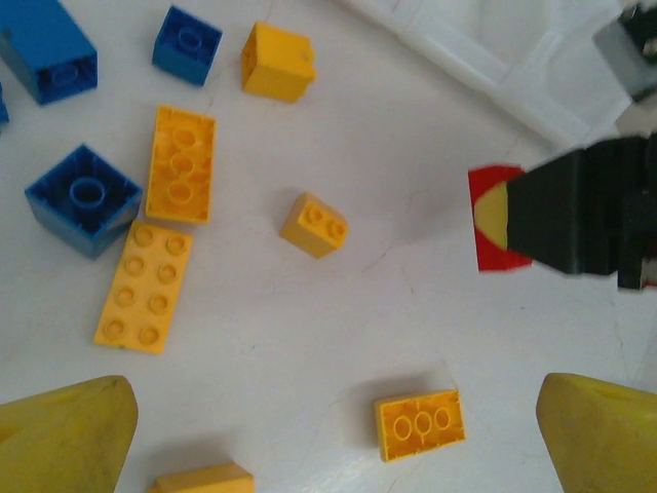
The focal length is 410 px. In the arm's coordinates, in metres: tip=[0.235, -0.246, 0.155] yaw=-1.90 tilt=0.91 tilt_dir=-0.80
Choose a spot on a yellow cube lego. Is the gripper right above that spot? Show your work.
Yellow cube lego: pixel (229, 478)
Where the gripper would land: (198, 391)
Gap right in the picture ≈ 0.012 m
Gap up in the picture ≈ -0.037 m
Picture right, in the arm's axes = (cos(yaw), sin(yaw)) = (cos(-1.90), sin(-1.90)) = (-0.323, -0.946)
Picture up, in the arm's axes = (-sin(yaw), cos(yaw)) = (0.946, -0.323)
Move = gap right × picture right + gap up × picture up = 0.012 × (-0.323, -0.946) + (-0.037) × (0.946, -0.323) = (-0.039, 0.001) m
New position = tip + move = (0.235, -0.246) + (-0.039, 0.001) = (0.196, -0.245) m
Distance to move = √((-0.039)² + 0.001²) = 0.039 m
Lined up (within 0.02 m)? 0.039 ≥ 0.02, so no
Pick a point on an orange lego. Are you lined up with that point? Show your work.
Orange lego: pixel (423, 423)
Where the gripper would land: (198, 391)
Gap right in the picture ≈ 0.134 m
Gap up in the picture ≈ -0.021 m
Picture right, in the arm's axes = (cos(yaw), sin(yaw)) = (cos(-1.90), sin(-1.90)) = (-0.323, -0.946)
Picture up, in the arm's axes = (-sin(yaw), cos(yaw)) = (0.946, -0.323)
Move = gap right × picture right + gap up × picture up = 0.134 × (-0.323, -0.946) + (-0.021) × (0.946, -0.323) = (-0.063, -0.120) m
New position = tip + move = (0.235, -0.246) + (-0.063, -0.120) = (0.172, -0.366) m
Distance to move = √((-0.063)² + (-0.120)²) = 0.136 m
Lined up (within 0.02 m)? 0.136 ≥ 0.02, so no
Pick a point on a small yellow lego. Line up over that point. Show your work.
Small yellow lego: pixel (277, 55)
Where the gripper would land: (198, 391)
Gap right in the picture ≈ 0.021 m
Gap up in the picture ≈ 0.197 m
Picture right, in the arm's axes = (cos(yaw), sin(yaw)) = (cos(-1.90), sin(-1.90)) = (-0.323, -0.946)
Picture up, in the arm's axes = (-sin(yaw), cos(yaw)) = (0.946, -0.323)
Move = gap right × picture right + gap up × picture up = 0.021 × (-0.323, -0.946) + 0.197 × (0.946, -0.323) = (0.180, -0.083) m
New position = tip + move = (0.235, -0.246) + (0.180, -0.083) = (0.415, -0.329) m
Distance to move = √(0.180² + (-0.083)²) = 0.198 m
Lined up before the move (within 0.02 m)? 0.198 ≥ 0.02, so no
